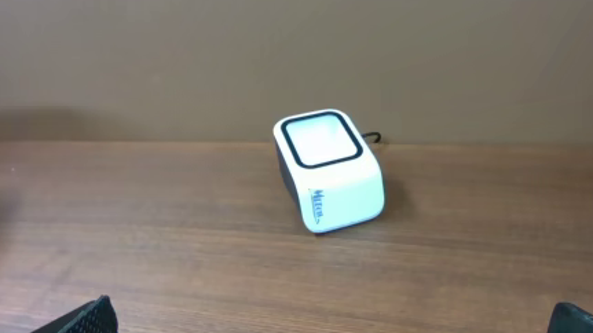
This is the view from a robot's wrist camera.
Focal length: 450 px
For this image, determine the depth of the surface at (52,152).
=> 0.768 m
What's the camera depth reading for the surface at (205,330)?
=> 0.357 m
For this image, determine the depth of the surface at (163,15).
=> 0.644 m
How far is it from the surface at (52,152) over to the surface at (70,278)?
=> 0.397 m
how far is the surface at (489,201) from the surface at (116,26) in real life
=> 0.572 m
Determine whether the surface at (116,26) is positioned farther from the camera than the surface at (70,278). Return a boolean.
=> True
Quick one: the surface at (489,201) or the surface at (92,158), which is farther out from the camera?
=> The surface at (92,158)
